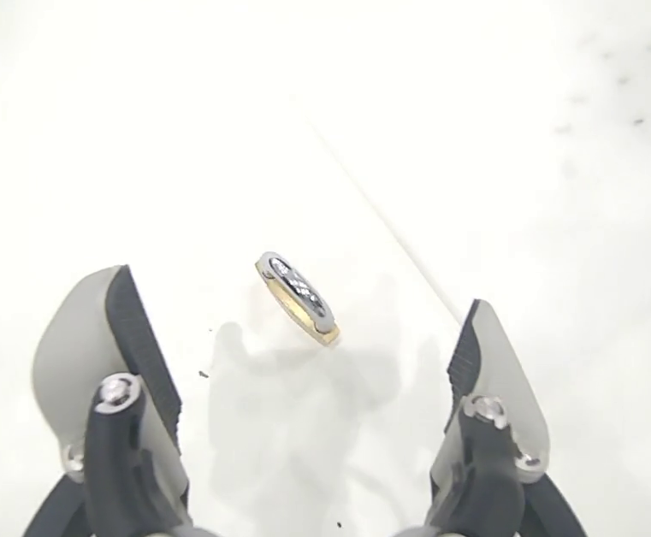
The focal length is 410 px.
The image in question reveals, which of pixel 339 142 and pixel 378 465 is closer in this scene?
pixel 378 465

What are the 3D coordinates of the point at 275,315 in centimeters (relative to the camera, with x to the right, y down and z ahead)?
(-2.4, 2.2, 19.6)

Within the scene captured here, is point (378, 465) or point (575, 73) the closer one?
point (378, 465)

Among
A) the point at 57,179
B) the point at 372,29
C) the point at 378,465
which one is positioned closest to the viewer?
the point at 378,465

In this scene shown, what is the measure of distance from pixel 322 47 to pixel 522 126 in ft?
0.374

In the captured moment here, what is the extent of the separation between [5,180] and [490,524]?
0.256 m

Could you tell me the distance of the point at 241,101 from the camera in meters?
0.218

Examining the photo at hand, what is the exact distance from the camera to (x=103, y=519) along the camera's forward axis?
6.2cm

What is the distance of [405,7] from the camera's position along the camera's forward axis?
23.2cm

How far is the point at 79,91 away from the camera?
217 millimetres

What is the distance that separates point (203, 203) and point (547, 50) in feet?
0.667

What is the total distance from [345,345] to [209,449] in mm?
80

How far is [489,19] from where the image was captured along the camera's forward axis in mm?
232

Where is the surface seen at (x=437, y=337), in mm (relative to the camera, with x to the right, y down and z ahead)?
(54, 33, 196)

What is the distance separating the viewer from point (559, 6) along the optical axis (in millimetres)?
235

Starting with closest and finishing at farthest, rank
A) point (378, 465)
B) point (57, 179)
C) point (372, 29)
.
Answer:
point (378, 465), point (57, 179), point (372, 29)

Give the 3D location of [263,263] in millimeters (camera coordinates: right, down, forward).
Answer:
(-22, -2, 148)

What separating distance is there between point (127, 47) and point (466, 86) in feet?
0.603

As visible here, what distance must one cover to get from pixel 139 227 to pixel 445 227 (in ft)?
0.500

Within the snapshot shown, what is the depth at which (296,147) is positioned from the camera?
0.213 metres

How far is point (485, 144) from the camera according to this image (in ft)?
0.710

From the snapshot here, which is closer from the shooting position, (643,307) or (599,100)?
(643,307)

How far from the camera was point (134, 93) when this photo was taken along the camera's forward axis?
0.714 ft
